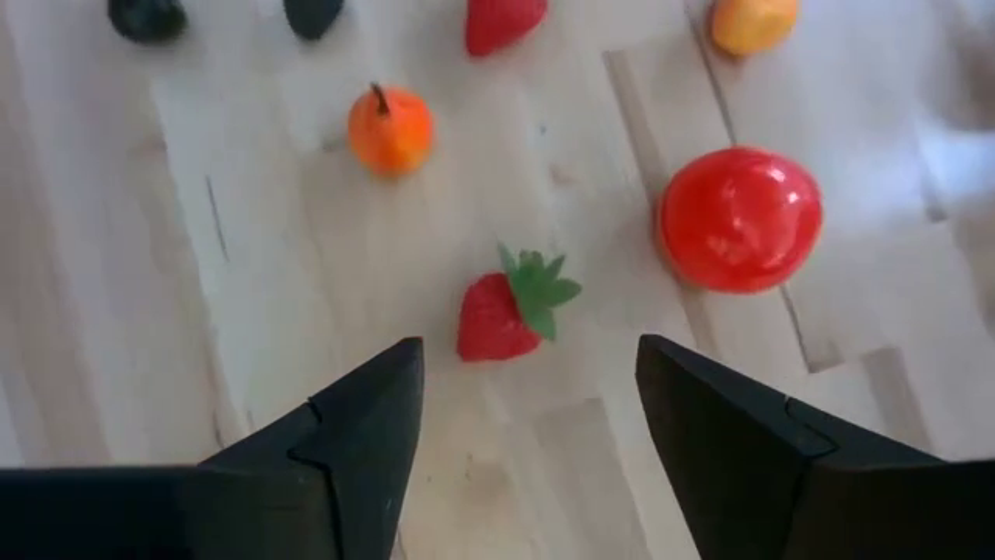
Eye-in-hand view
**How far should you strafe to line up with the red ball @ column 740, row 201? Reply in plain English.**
The lateral move that lines the hand up with the red ball @ column 740, row 201 is 7cm to the right.

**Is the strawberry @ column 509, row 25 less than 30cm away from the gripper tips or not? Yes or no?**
Yes

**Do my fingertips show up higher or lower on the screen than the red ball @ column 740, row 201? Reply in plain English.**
In the 2D image, the fingertips appear lower than the red ball @ column 740, row 201.

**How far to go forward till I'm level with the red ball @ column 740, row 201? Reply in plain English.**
The axial distance from the jaws to the red ball @ column 740, row 201 is 7cm.

